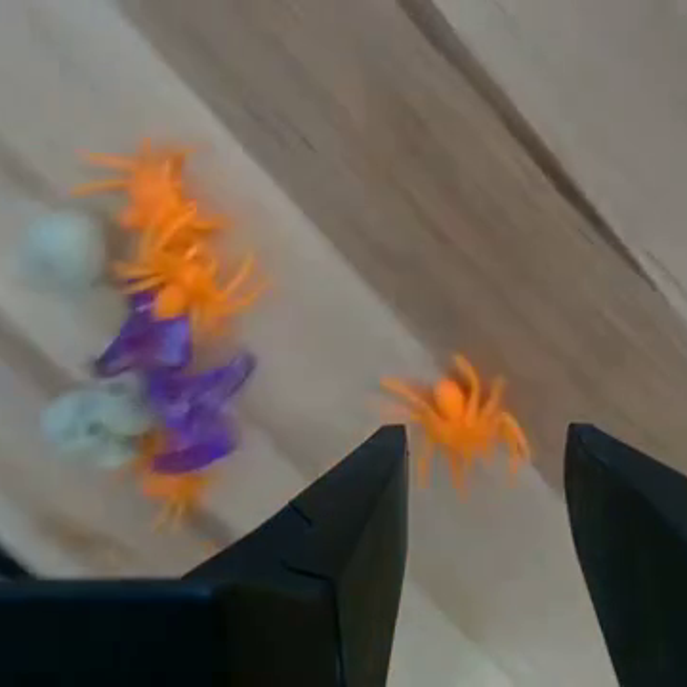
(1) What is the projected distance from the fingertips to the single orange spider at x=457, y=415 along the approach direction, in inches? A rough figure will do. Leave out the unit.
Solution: 1
